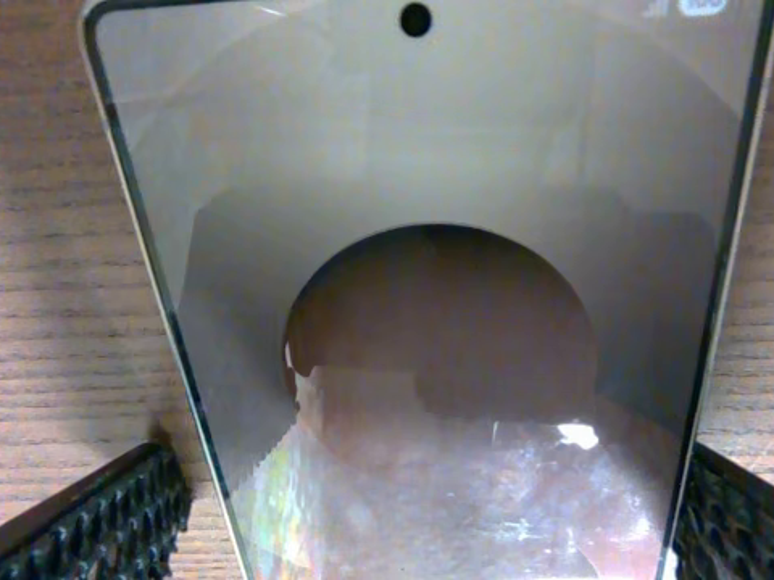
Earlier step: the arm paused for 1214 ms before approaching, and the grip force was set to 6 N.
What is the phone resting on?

The phone appears to be lying on a brownish surface with a wood-grain look.

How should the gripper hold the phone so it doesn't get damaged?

Grip it gently by its side edges and avoid pressing hard on the glass screen.

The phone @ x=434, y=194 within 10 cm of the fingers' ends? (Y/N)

Y

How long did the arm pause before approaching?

1214 ms

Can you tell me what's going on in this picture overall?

A phone with a glossy screen lies face up on a brownish, wood-grain surface, with a dark textured gripper finger on either side of it. The screen shows a greyish picture with a dark rounded shape, and there are bright reflections towards the bottom.

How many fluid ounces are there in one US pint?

There are 16 US fluid ounces in one US pint.

